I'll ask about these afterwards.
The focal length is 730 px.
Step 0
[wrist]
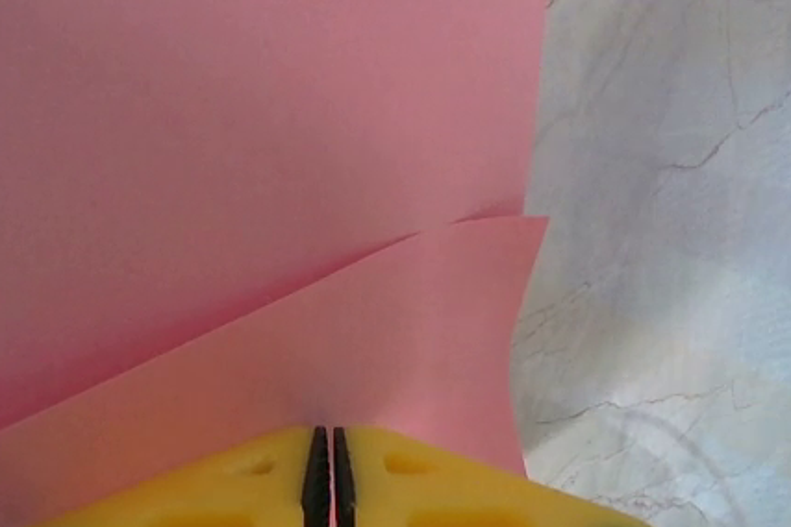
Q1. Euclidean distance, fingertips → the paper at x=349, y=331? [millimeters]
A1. approximately 17 millimeters

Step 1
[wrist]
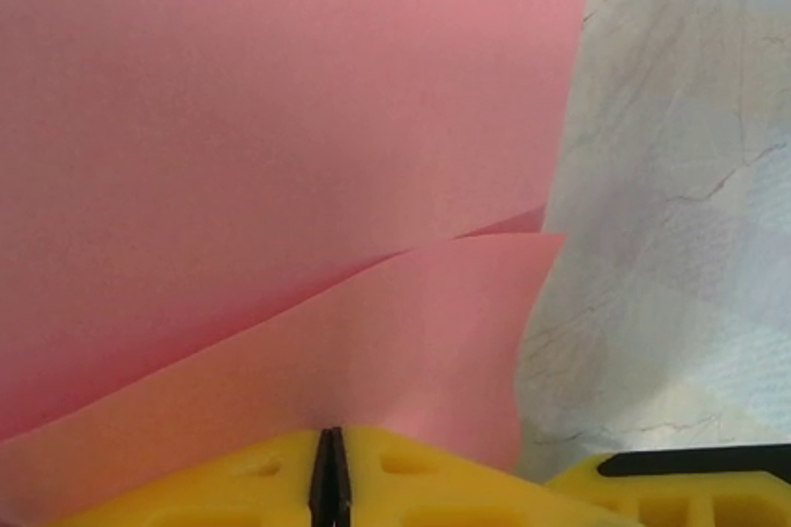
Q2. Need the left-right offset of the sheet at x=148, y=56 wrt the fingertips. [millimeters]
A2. left by 16 millimeters

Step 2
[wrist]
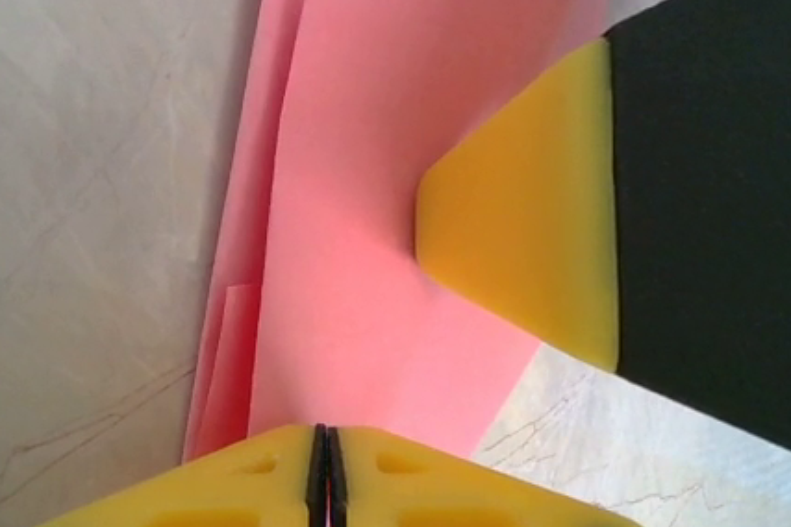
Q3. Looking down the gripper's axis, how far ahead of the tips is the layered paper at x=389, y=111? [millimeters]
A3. approximately 37 millimeters

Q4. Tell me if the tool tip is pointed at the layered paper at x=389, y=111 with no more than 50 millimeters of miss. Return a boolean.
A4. true

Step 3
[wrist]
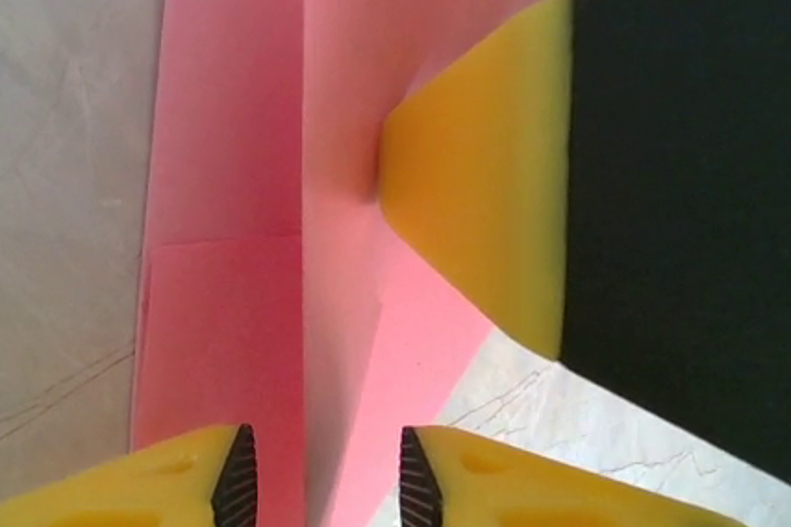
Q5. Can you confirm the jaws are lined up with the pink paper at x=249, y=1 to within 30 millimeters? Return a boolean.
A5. false

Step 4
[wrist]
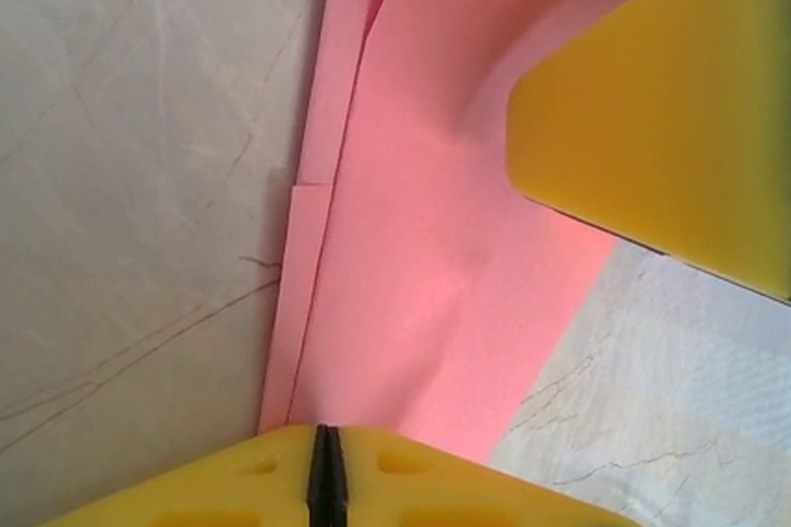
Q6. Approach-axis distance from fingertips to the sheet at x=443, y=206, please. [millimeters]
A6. approximately 24 millimeters

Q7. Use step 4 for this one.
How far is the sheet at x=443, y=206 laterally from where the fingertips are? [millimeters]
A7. right by 17 millimeters

